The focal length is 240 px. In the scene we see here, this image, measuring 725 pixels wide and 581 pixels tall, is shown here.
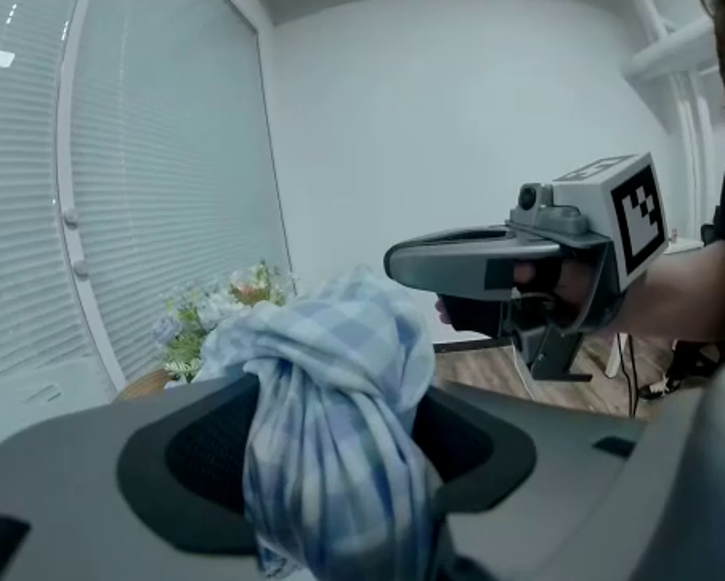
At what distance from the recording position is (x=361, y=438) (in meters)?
0.069

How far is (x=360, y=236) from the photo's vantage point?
124.0 cm

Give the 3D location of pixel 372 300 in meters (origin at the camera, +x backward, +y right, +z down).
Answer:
(-0.094, 0.004, 0.004)

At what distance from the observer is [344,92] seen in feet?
3.363

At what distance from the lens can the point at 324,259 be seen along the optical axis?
1281 mm

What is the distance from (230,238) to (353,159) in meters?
0.742

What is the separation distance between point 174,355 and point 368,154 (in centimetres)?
120.1

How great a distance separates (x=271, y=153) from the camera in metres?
1.094

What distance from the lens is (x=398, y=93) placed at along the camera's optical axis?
3.348 ft

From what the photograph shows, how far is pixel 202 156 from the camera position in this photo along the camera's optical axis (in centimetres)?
62.2

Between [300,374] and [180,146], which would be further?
[180,146]

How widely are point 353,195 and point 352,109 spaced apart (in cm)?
46.0

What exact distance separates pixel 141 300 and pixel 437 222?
1.238 m

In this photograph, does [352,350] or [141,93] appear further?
[141,93]

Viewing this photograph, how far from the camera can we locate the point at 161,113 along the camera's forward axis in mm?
430

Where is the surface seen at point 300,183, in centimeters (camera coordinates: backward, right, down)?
(-117.0, -32.0, -56.5)

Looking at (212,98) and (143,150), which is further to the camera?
(212,98)
